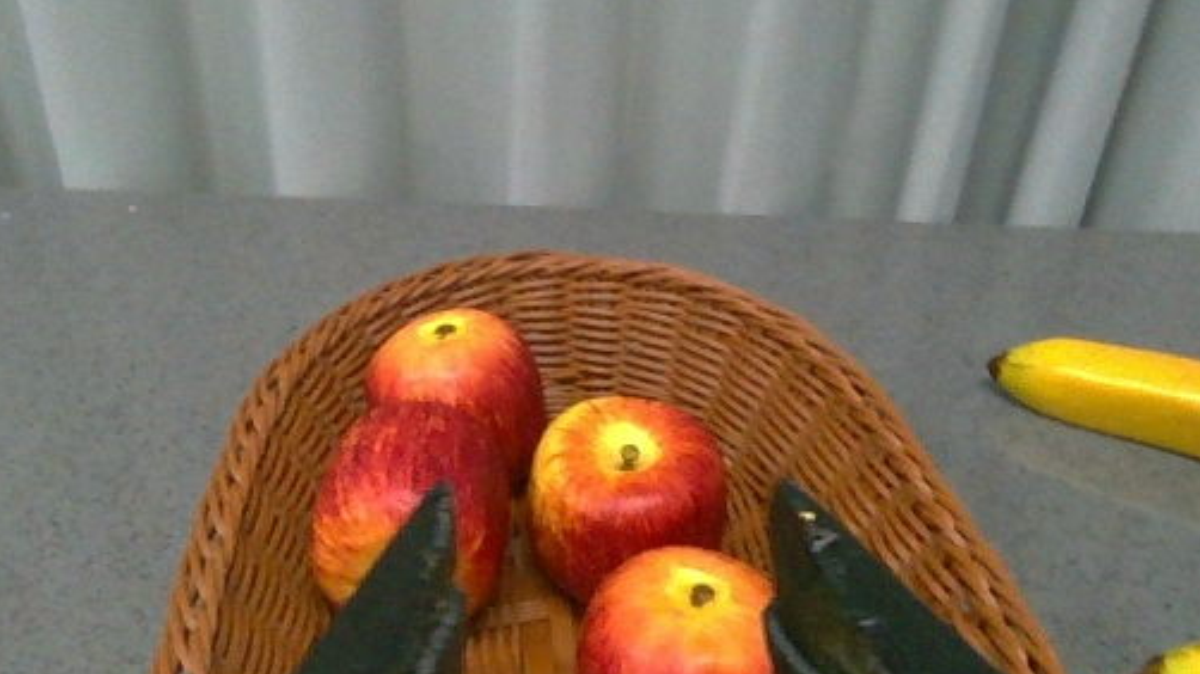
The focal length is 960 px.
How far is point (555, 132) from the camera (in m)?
0.631
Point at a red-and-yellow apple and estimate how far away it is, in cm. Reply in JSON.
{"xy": [625, 479], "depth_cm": 30.9}
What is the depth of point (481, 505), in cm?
30.3
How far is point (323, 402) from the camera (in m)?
0.380
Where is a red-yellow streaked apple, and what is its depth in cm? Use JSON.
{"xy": [407, 448], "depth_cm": 30.5}
